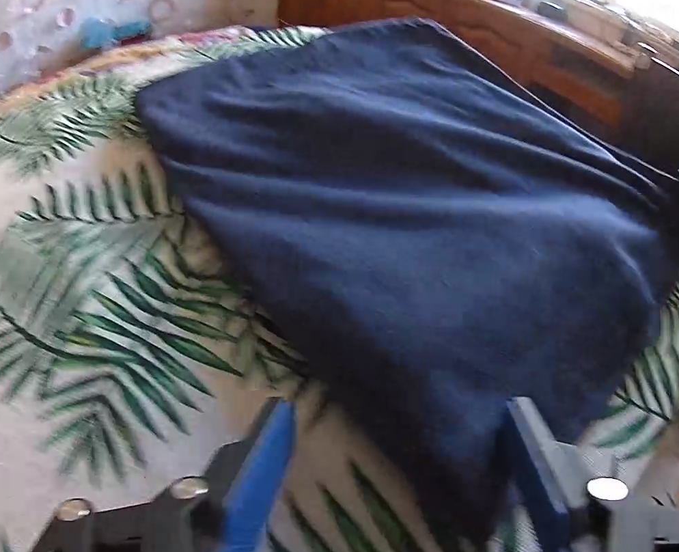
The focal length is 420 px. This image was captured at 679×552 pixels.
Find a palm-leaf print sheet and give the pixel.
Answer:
(32, 337)

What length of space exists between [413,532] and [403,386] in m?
0.043

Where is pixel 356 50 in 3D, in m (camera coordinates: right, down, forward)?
(0.008, -0.177, 0.297)

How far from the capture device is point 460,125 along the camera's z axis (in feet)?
0.696

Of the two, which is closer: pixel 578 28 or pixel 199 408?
pixel 199 408

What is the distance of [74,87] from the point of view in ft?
0.940

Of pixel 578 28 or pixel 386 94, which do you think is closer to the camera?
pixel 386 94

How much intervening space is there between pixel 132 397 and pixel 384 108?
0.184 m

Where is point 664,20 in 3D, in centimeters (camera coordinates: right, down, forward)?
(112.7, -98.1, 98.2)

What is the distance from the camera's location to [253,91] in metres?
0.244

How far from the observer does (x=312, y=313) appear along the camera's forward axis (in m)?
0.135

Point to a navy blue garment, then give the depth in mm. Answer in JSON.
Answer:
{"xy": [408, 226], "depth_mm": 161}

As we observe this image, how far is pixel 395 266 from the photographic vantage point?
145 mm

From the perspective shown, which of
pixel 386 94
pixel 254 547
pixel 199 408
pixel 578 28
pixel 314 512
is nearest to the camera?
pixel 254 547

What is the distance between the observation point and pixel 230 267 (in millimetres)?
164

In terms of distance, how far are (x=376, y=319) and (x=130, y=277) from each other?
0.104 metres

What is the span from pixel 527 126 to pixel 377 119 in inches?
3.93

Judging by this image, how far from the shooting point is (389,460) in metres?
0.116

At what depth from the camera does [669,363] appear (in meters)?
0.152
